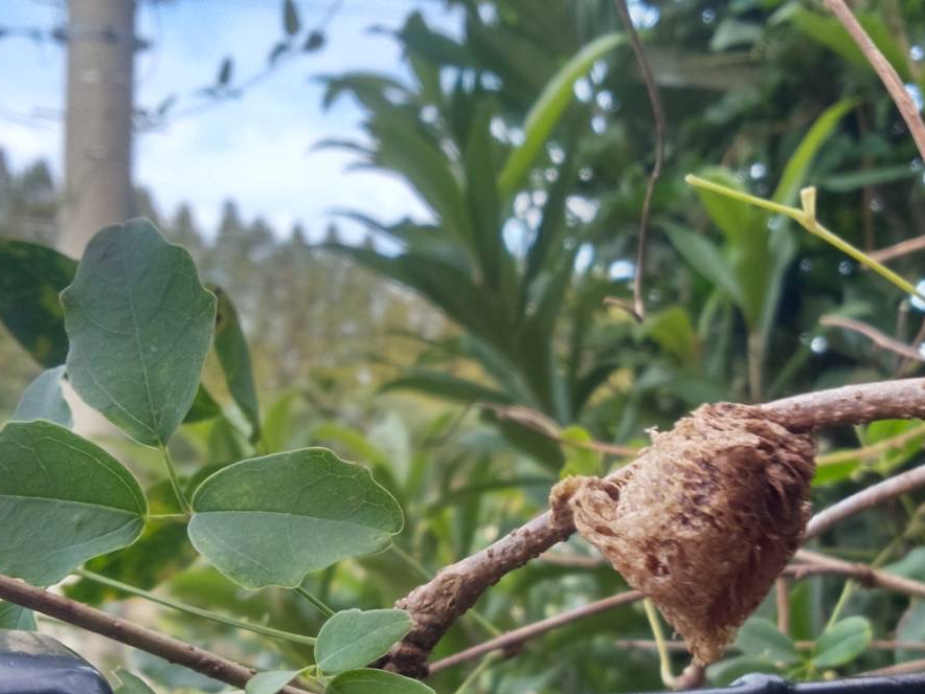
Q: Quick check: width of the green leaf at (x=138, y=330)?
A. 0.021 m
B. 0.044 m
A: A. 0.021 m
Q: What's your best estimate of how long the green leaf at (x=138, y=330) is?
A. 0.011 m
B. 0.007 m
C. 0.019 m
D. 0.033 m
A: D. 0.033 m
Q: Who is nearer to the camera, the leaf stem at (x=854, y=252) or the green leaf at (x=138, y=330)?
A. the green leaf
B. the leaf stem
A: A. the green leaf
